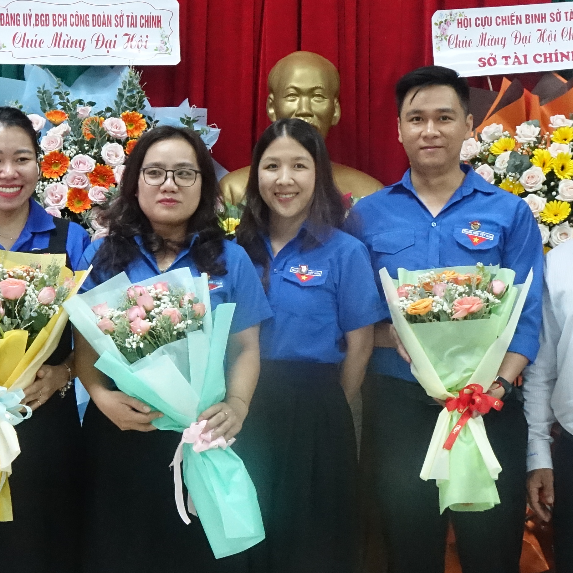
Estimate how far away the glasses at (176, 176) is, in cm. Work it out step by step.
Endpoints: (139, 175), (202, 176)
Actual size: about 14.6 cm
Size in pixels = sqrt((202 - 139)^2 + (176 - 175)^2) = 63 px
Focal length: about 1190 px
Distance from the camera = focal length * actual size / size in pixels = 1190 * 14.6 / 63 = 275.8 cm
